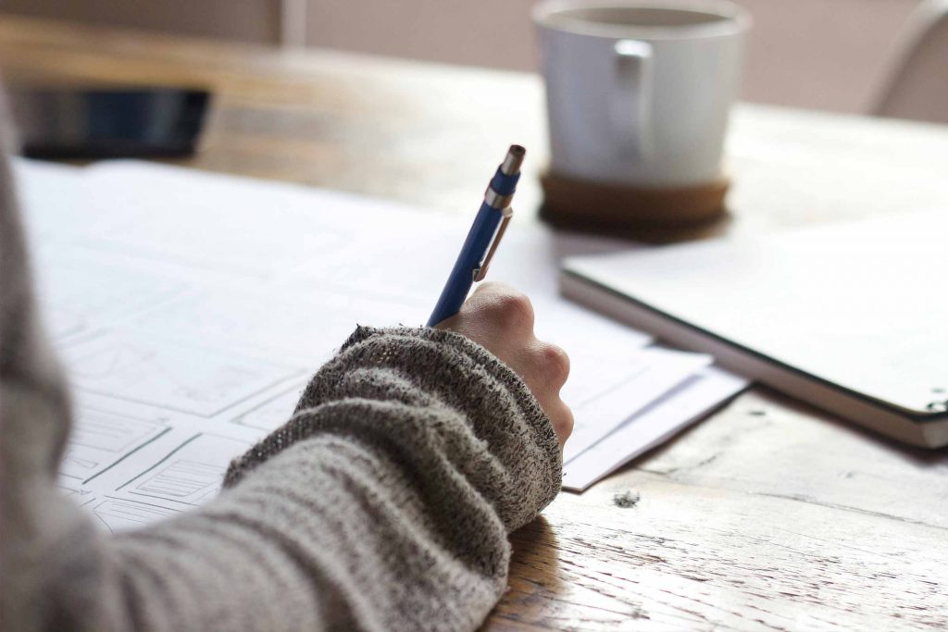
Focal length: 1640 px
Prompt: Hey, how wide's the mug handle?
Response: Around 18 mm.

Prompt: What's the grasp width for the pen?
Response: Around 10 mm.

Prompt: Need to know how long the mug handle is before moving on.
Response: Around 56 mm.

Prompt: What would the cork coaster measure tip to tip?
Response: Around 91 mm.

